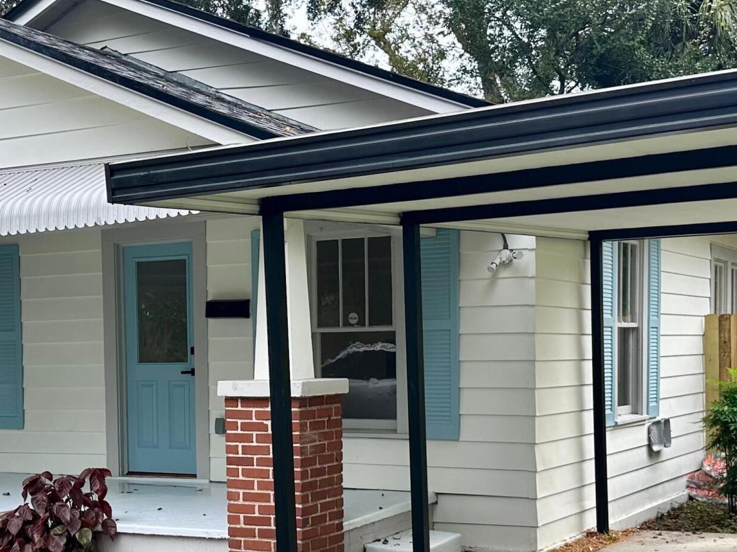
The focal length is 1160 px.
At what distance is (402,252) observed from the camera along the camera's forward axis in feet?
26.9

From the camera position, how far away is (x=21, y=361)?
9.89m

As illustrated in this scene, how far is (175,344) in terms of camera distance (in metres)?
9.46

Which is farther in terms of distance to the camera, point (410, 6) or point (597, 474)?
point (410, 6)

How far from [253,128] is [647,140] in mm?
3281

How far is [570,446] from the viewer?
8.96 m

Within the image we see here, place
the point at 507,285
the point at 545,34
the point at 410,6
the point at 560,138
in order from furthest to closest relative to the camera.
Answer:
the point at 410,6
the point at 545,34
the point at 507,285
the point at 560,138

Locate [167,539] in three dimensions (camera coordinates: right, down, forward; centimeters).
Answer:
(-131, 172, 738)

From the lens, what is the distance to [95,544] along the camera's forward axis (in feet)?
24.8

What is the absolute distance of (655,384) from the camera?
1078 centimetres

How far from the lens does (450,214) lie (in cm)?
662

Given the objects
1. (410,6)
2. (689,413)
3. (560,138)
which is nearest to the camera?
(560,138)

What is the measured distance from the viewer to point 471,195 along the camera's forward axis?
19.8 ft

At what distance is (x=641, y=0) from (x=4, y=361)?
1209 centimetres

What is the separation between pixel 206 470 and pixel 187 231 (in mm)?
1943

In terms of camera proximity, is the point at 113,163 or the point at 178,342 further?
the point at 178,342

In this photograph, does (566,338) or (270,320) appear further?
(566,338)

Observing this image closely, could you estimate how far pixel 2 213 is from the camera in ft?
23.9

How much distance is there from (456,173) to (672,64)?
45.5ft

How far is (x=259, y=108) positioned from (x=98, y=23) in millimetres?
2300

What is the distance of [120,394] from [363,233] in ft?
8.45

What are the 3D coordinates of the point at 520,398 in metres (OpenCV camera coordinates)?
(1.07, 0.87, 8.22)

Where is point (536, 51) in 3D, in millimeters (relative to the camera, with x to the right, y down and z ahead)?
(2681, -3588, 19515)
